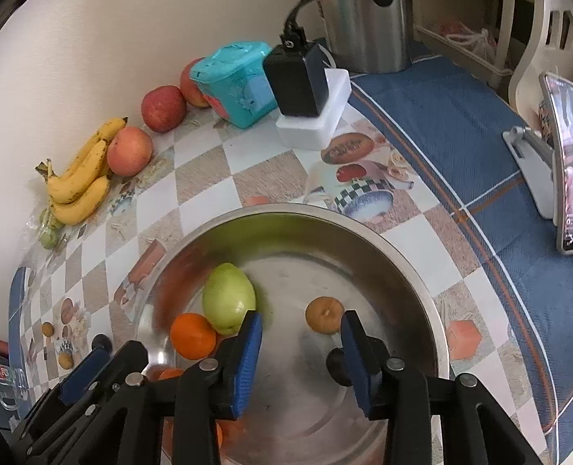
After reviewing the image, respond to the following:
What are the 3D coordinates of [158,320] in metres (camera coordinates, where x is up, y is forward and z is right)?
(-0.072, 0.182, -0.109)

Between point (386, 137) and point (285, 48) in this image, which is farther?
point (386, 137)

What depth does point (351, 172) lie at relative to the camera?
0.210 metres

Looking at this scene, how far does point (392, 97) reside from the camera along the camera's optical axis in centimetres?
24.1

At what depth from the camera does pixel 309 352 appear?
159mm

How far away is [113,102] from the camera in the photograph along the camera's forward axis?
318mm

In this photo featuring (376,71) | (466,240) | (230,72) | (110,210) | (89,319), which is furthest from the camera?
(110,210)

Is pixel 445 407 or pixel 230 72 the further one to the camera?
pixel 230 72

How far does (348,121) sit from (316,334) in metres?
0.208

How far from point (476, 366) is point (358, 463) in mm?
106

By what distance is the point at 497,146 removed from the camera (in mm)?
181

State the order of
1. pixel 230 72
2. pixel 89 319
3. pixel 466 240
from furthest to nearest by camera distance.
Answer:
pixel 89 319
pixel 230 72
pixel 466 240

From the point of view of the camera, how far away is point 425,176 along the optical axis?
0.620ft

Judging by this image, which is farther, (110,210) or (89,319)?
(110,210)

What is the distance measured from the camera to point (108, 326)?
0.219m

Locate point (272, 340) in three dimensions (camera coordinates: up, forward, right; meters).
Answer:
(-0.078, 0.169, -0.011)

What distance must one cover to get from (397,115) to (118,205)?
36.4 centimetres

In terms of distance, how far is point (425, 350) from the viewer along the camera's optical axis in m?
0.116

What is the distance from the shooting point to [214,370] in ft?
0.234

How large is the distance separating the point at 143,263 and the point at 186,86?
9.70 inches

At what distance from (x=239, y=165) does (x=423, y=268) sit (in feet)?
0.644

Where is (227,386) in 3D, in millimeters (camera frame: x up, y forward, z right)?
(-48, 67, -20)

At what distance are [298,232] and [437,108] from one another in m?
0.216
